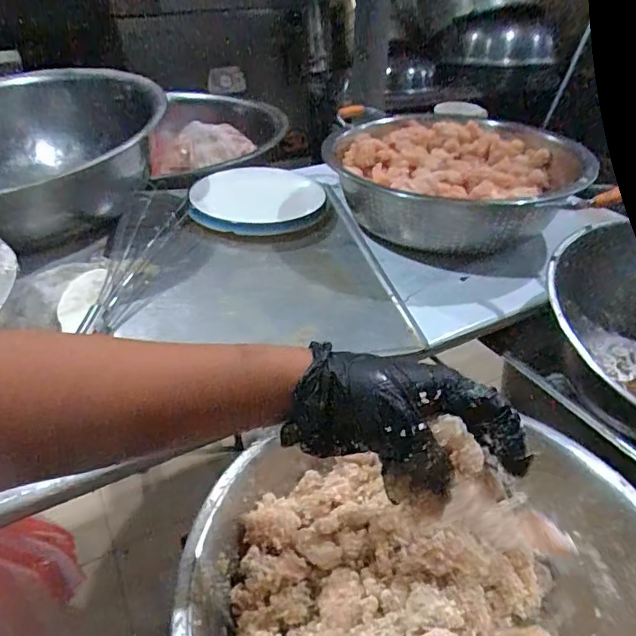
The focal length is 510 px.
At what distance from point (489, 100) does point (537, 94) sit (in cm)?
22.6

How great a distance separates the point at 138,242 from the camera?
0.667 m

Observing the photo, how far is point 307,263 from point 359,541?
357 millimetres

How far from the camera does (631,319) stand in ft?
2.082

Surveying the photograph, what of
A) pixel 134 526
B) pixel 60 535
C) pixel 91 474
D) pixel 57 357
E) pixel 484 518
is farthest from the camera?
pixel 134 526

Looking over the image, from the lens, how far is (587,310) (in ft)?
2.046

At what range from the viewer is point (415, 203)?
0.586 m

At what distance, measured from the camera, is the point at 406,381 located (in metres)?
0.292

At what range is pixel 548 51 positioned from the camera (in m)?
2.321

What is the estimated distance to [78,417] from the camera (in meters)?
0.267

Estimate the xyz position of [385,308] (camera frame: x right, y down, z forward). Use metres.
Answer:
(0.076, -0.011, 0.572)

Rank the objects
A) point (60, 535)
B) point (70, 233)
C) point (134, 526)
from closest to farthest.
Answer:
point (70, 233) → point (60, 535) → point (134, 526)

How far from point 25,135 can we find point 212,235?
427 mm

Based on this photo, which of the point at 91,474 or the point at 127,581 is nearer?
the point at 91,474

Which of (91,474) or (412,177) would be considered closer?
(91,474)

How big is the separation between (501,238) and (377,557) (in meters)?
0.407

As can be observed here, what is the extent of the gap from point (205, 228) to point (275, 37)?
1.567 m

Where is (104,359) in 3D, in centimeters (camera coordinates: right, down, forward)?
(-11.4, 2.2, 27.3)

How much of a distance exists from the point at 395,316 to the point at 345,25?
1.814 metres

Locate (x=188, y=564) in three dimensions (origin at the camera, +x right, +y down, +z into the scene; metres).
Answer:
(-0.091, 0.174, 0.359)

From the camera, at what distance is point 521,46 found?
7.478ft

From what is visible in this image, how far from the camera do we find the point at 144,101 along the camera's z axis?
34.03 inches

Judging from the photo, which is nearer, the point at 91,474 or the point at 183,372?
the point at 183,372
